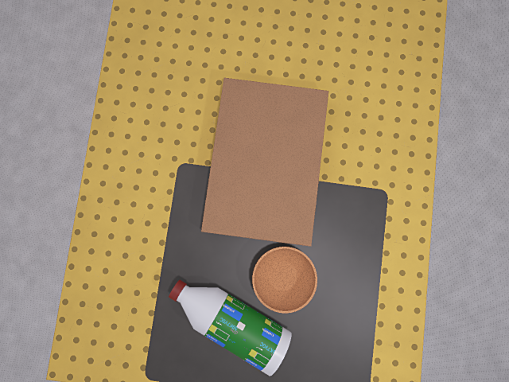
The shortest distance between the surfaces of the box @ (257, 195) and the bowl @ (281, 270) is 5mm.
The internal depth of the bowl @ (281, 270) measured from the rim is 39mm.
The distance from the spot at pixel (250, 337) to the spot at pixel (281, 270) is 116mm.
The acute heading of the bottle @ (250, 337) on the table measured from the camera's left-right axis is 30°.
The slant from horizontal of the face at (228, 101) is 0°.
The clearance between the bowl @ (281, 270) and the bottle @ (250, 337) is 15mm.
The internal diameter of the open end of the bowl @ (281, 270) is 92mm.
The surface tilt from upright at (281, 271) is 90°.
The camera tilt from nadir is 6°.
